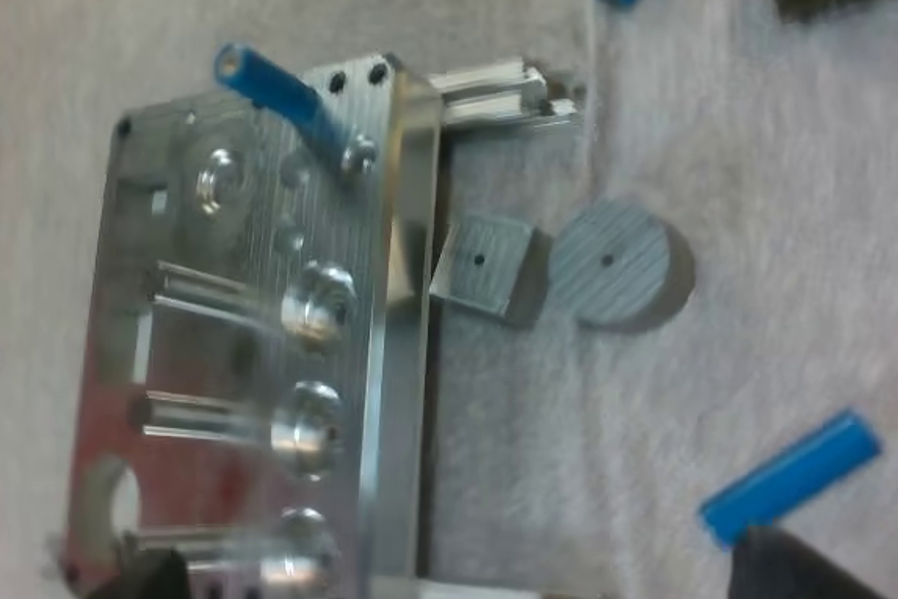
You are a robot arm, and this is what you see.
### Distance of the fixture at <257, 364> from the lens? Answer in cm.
Around 41.8 cm.

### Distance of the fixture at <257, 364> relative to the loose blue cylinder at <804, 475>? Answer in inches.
The distance is about 8.8 in.

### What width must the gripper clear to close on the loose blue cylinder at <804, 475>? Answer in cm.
Best guess: 1.8 cm.

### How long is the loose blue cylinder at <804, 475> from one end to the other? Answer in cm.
I'd guess 6.4 cm.

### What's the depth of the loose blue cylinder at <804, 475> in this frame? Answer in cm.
It's about 32.7 cm away.

